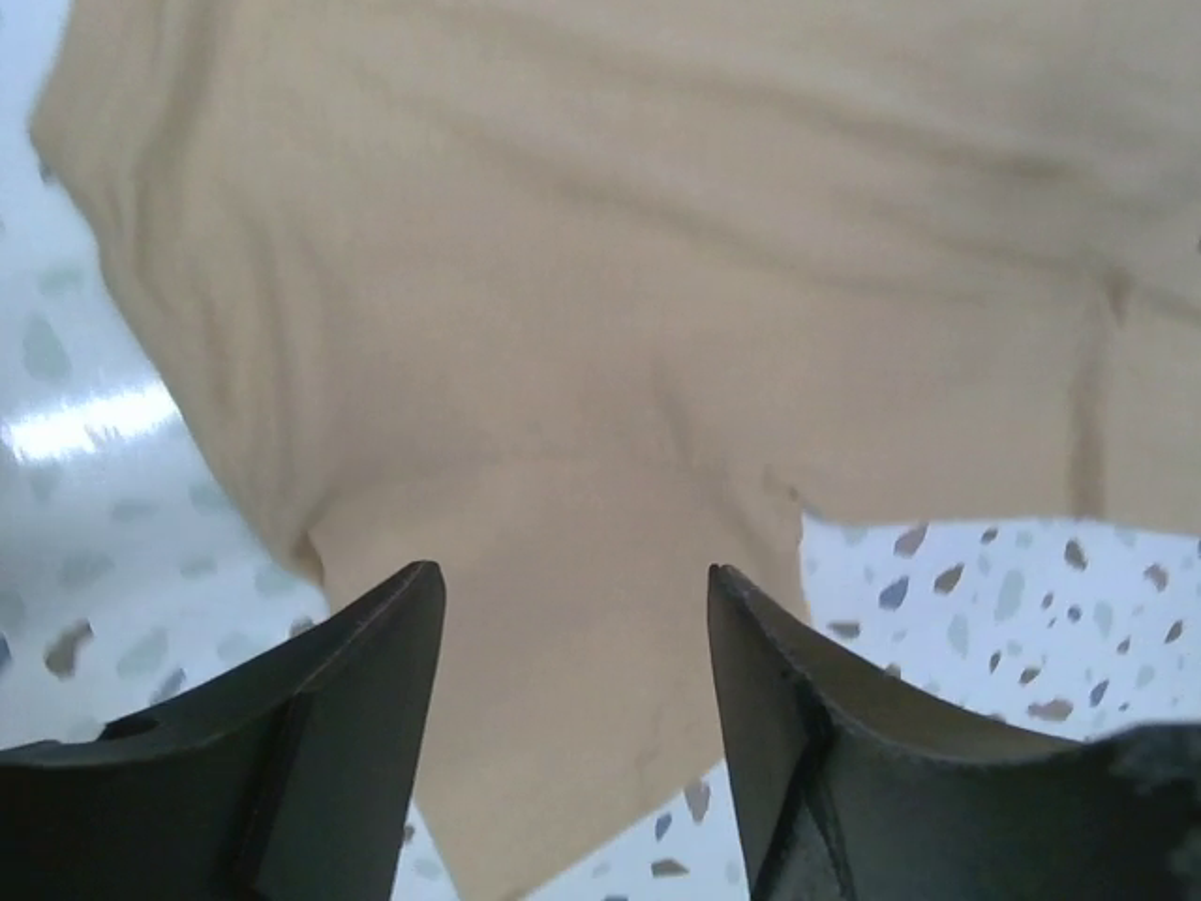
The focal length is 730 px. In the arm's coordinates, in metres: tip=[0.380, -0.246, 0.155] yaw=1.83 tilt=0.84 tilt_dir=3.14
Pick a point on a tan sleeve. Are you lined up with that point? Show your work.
Tan sleeve: pixel (565, 622)
Spot straight below the gripper: (484, 507)
Gap right in the image ≈ 0.033 m
Gap up in the image ≈ -0.047 m
Image right, in the arm's axes = (cos(yaw), sin(yaw)) = (cos(1.83), sin(1.83)) = (-0.256, 0.967)
Image up, in the arm's axes = (-sin(yaw), cos(yaw)) = (-0.967, -0.256)
Move = gap right × image right + gap up × image up = 0.033 × (-0.256, 0.967) + (-0.047) × (-0.967, -0.256) = (0.037, 0.044) m
New position = tip + move = (0.380, -0.246) + (0.037, 0.044) = (0.417, -0.202) m
Length of the move = √(0.037² + 0.044²) = 0.057 m
Lined up (within 0.02 m)? 0.057 ≥ 0.02, so no
